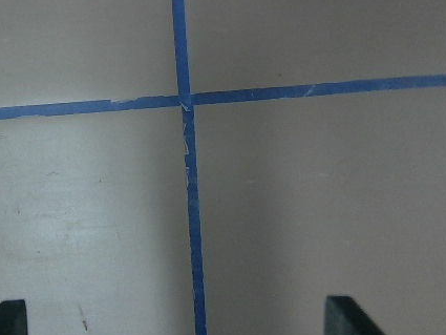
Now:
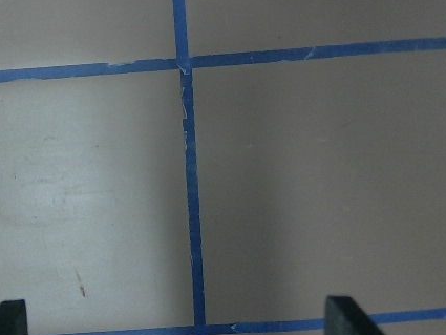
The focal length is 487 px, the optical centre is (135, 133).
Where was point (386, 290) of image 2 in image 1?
[388, 324]
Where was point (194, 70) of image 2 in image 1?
[196, 107]
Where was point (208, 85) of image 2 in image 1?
[209, 122]
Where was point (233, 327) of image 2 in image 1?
out of view
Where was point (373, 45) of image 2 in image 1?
[372, 83]
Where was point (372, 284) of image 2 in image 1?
[373, 318]
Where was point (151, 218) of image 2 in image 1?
[154, 253]
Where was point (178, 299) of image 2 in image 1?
[181, 333]
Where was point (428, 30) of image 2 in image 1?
[426, 68]
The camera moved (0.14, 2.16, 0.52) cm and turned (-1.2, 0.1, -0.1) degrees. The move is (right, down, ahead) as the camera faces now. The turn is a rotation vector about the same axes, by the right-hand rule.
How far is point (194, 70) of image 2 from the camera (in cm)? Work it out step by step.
Same point in image 1: (196, 107)
Lens distortion: small
With the camera's turn undone = (196, 107) rotated by (1.2, -0.1, 0.1) degrees = (195, 97)
Parallax in y = 97 - 70 = 27 px
Pixels from centre = 97 - 133 = -36 px
Depth = (focal length * move down - pixels from centre * move ahead) / parallax = (487 * 2.16 - (-36) * 0.52) / 27 = (1051.92 - (-18.72)) / 27 = 1070.64 / 27 = 39.7 cm
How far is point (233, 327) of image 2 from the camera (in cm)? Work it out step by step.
Same point in image 1: out of view, so can't triangulate
Depth by eye: about 43.7 cm
